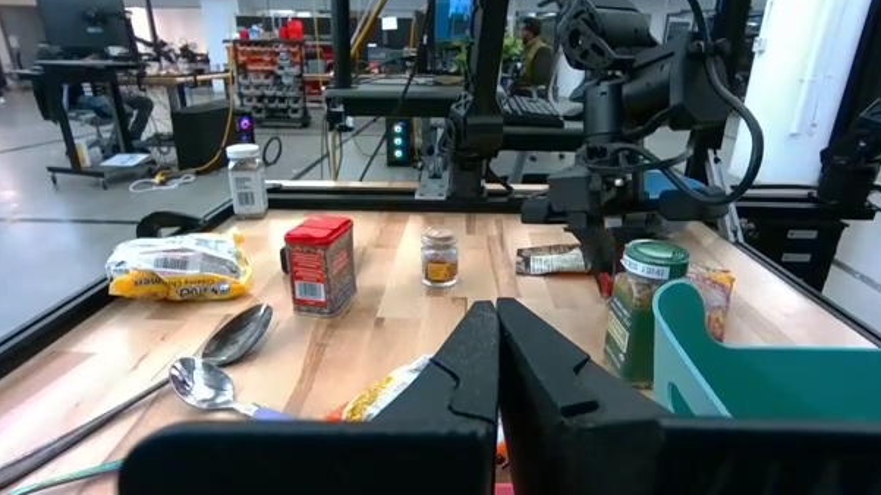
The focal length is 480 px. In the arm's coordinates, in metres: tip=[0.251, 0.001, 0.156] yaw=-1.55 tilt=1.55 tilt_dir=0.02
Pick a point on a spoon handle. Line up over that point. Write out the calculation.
Spoon handle: at (22, 466)
Spot straight below the gripper: below the image
Error right in the image ≈ -0.270 m
Error up in the image ≈ 0.122 m
Image right, in the arm's axes = (cos(yaw), sin(yaw)) = (cos(-1.55), sin(-1.55)) = (0.021, -1.000)
Image up, in the arm's axes = (-sin(yaw), cos(yaw)) = (1.000, 0.021)
Move = error right × image right + error up × image up = -0.270 × (0.021, -1.000) + 0.122 × (1.000, 0.021) = (0.116, 0.273) m
Goal = tip + move = (0.251, 0.001) + (0.116, 0.273) = (0.367, 0.274) m
Length of the move = √(0.116² + 0.273²) = 0.297 m
Lined up before the move (within 0.02 m)? 0.297 ≥ 0.02, so no
